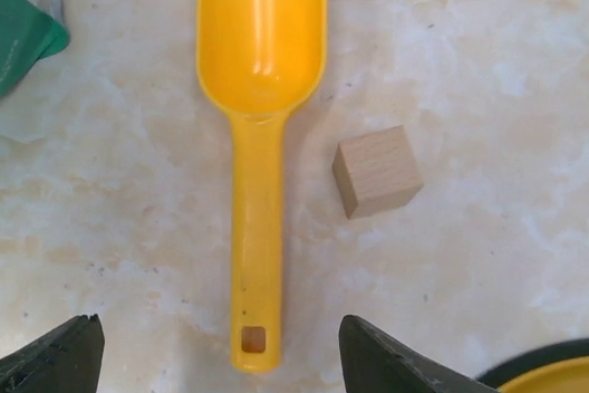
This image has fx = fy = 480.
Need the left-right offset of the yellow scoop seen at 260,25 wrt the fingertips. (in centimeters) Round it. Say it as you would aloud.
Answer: Two centimetres to the right
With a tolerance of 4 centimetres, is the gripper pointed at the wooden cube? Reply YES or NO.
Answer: NO
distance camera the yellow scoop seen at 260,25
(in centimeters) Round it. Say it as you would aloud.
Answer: Twenty-three centimetres
